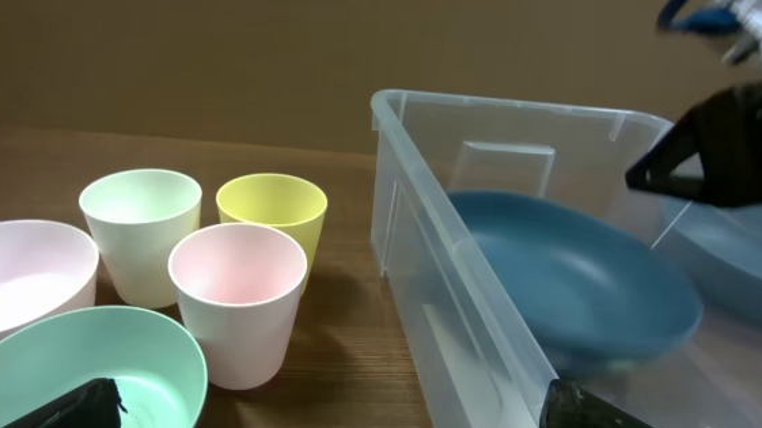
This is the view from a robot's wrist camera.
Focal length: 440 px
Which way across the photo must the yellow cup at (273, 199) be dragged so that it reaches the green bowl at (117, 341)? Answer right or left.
Left.
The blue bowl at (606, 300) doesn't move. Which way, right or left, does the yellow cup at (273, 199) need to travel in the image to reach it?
Right.
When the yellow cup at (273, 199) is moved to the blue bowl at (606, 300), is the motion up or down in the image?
Down.
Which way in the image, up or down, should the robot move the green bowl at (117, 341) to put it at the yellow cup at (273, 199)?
Up.
